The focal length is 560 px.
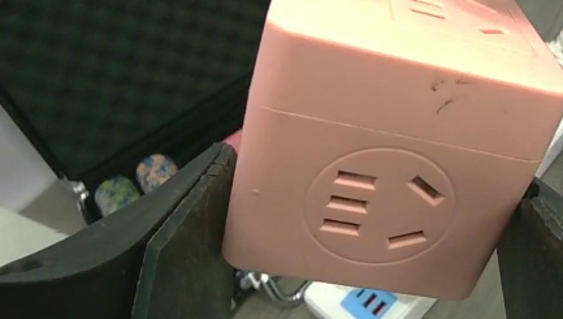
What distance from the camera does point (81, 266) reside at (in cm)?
7.9

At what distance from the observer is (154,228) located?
0.325ft

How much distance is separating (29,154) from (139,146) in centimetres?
15.4

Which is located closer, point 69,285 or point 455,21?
point 69,285

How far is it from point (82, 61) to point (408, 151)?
55.4 centimetres

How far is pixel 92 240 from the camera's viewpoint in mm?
96

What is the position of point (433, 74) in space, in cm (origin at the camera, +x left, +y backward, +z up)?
(-2.6, -9.4, 1.4)

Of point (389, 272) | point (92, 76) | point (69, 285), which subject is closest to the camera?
point (69, 285)

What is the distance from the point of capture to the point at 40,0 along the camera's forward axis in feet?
1.885

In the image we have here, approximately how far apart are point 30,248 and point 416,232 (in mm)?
447

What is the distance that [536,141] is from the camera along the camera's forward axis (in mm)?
100

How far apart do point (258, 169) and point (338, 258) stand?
0.089 feet

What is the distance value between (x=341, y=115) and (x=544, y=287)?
47 mm

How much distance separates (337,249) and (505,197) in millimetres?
36

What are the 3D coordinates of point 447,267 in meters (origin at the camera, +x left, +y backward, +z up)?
(-0.036, -0.119, -0.023)

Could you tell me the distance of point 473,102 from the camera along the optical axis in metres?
0.096

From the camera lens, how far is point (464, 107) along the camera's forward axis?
97mm

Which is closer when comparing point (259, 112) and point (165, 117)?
point (259, 112)

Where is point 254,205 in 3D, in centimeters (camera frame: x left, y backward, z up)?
(0.5, -11.3, -0.9)

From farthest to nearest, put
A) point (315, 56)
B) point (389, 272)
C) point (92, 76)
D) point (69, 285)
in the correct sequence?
point (92, 76), point (389, 272), point (315, 56), point (69, 285)

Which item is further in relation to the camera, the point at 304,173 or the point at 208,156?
the point at 208,156

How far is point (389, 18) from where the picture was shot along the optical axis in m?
0.103

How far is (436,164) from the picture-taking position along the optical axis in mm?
104
